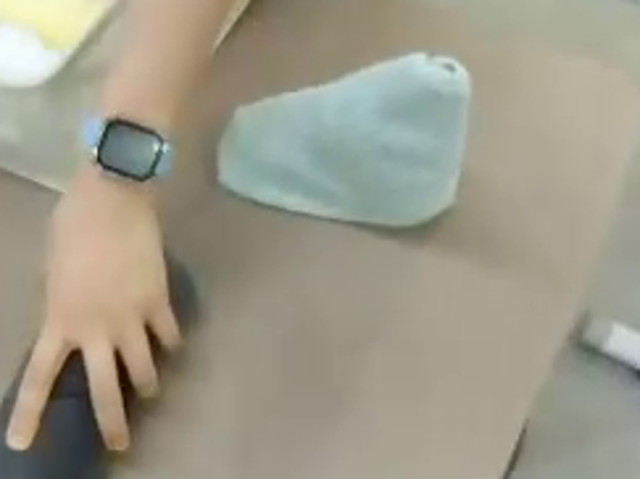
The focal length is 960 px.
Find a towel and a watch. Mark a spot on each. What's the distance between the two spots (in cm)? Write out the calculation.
Towel: pixel (367, 146), depth: about 60.6 cm
Watch: pixel (127, 148), depth: about 59.0 cm
Offset in the image plane: about 15.4 cm
Depth offset = 60.6 - 59.0 = 1.6 cm
Total distance = sqrt(offset in the image plane^2 + depth offset^2) = sqrt(15.4^2 + 1.6^2) = 15.5 cm
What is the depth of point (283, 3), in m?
0.819
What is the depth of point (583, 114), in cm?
72.3
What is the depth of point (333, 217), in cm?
71.3
